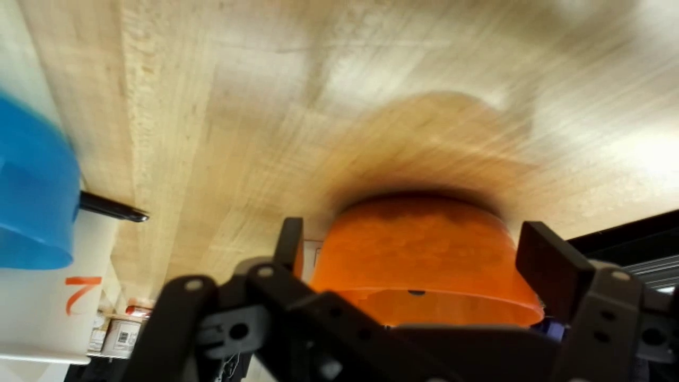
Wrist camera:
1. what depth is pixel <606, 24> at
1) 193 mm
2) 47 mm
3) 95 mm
3
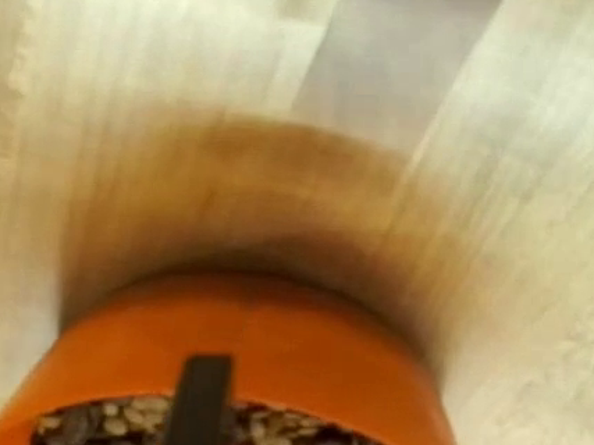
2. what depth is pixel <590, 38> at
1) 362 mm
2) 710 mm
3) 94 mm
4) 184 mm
4
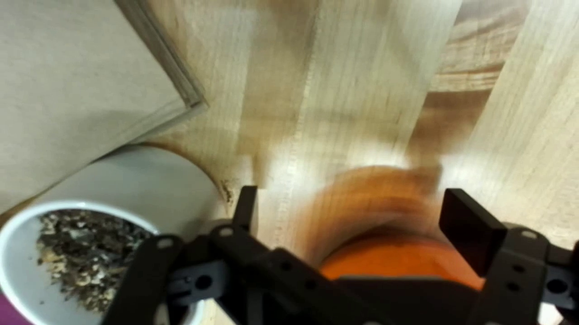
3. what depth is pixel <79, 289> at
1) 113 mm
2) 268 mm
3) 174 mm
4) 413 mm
3
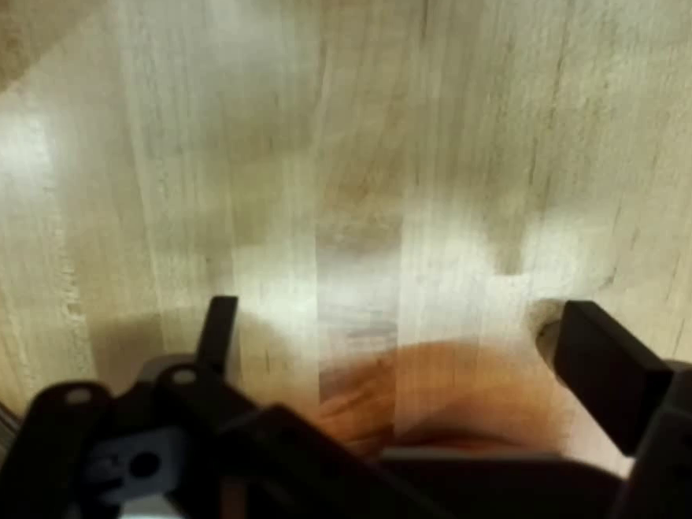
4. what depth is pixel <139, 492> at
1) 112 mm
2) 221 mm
1
